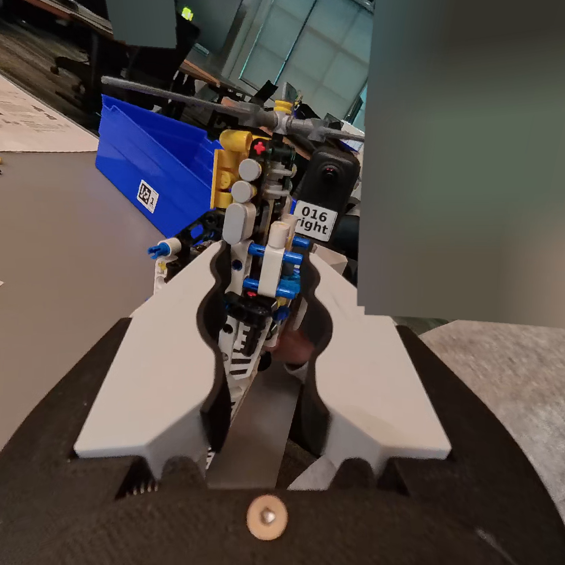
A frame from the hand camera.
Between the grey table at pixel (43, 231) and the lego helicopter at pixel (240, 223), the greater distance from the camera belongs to the grey table.
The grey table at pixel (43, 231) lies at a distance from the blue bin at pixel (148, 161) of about 6.4 inches.
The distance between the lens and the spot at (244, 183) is 5.3 inches.
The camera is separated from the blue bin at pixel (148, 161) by 17.5 inches.
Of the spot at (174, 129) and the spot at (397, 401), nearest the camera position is the spot at (397, 401).
